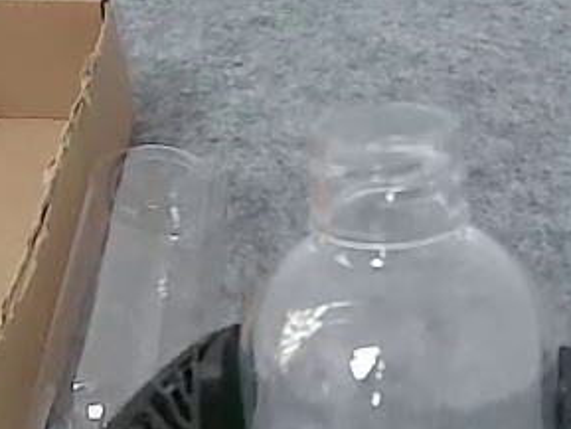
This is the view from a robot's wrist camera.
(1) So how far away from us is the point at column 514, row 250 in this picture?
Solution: 12 in.
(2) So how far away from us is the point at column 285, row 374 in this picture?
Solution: 5 in.
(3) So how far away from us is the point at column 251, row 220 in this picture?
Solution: 12 in.
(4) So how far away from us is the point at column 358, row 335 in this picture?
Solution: 5 in.
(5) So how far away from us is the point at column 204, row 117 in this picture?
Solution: 14 in.
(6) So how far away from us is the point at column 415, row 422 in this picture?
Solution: 5 in.
